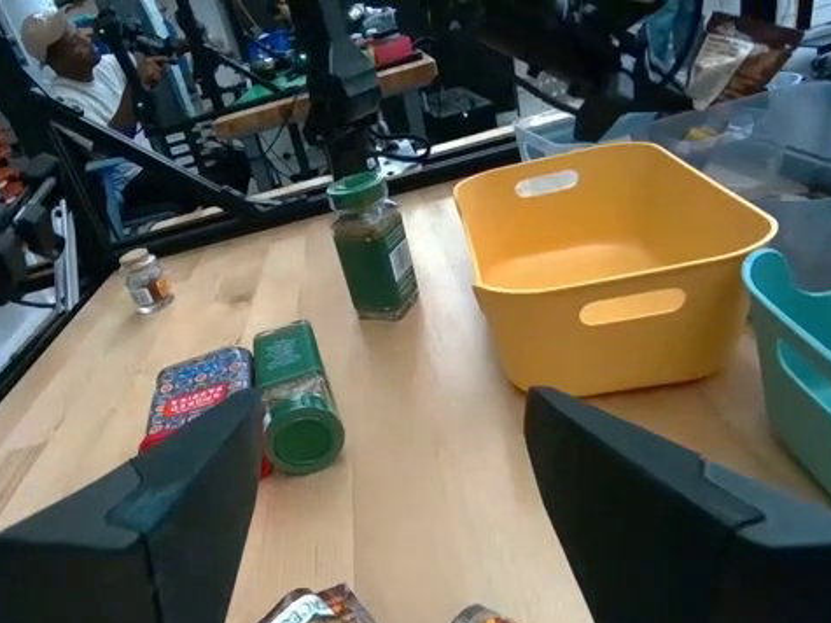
the teal tray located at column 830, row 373 left or right of hand: Right.
left-right and up-down from the gripper axis to the green-capped jar located at column 305, row 436: Left: 1.2 in / down: 4.7 in.
fingertip advance needed to reach the green-capped jar located at column 305, row 436: 7.0 in.
fingers to the teal tray forward along the gripper's pointing direction: 2.9 in.
